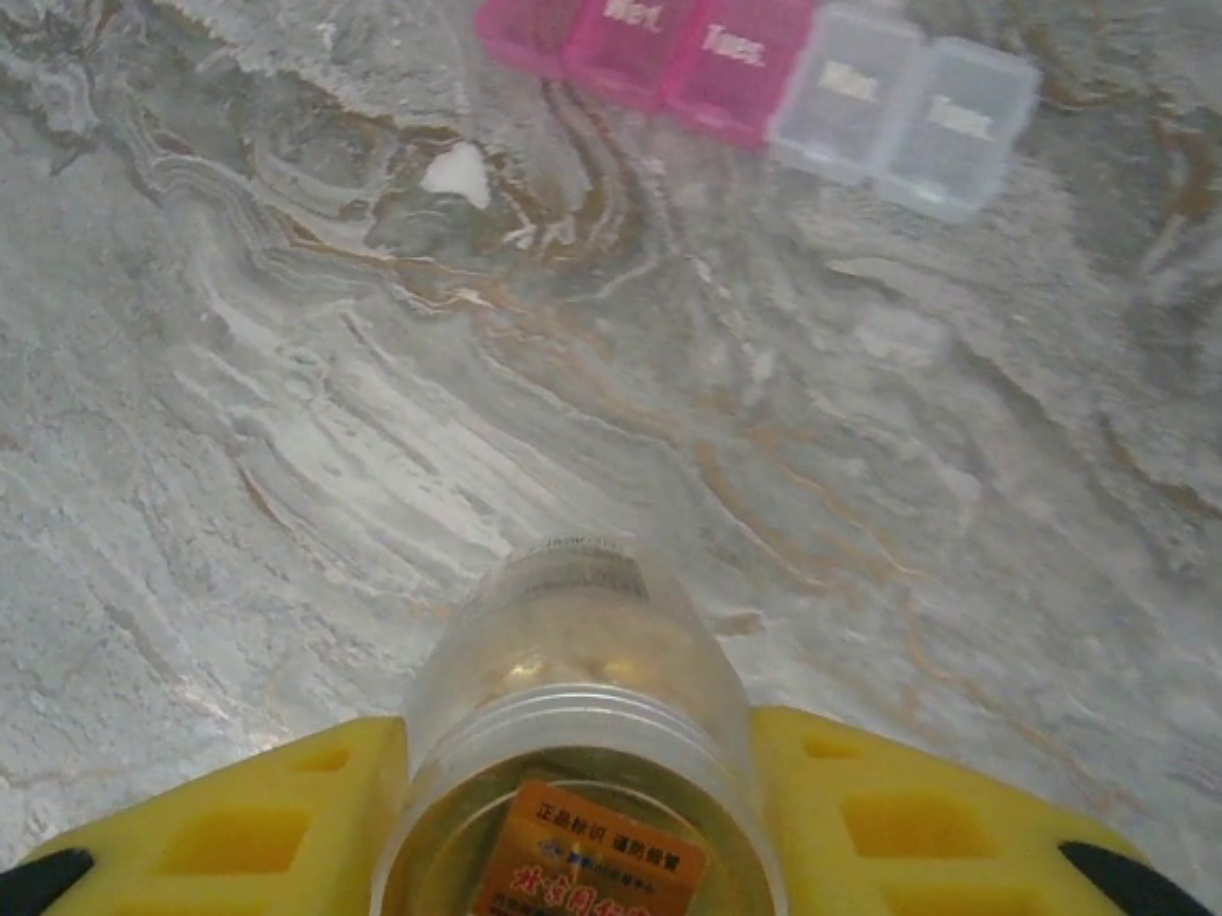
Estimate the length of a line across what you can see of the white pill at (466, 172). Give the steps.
Real size ~ 1.7 cm
Opposite edges: (434, 162), (488, 180)
Size in pixels = sqrt((488 - 434)**2 + (180 - 162)**2) = 57 px
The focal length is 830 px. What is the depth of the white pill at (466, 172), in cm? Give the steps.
Distance = focal length * real size / size in pixels = 830 * 1.7 / 57 = 24.8 cm
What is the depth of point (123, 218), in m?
0.258
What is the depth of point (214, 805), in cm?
7.1
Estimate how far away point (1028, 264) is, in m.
0.219
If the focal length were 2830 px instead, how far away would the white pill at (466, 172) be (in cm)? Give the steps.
Distance = focal length * real size / size in pixels = 2830 * 1.7 / 57 = 84.4 cm
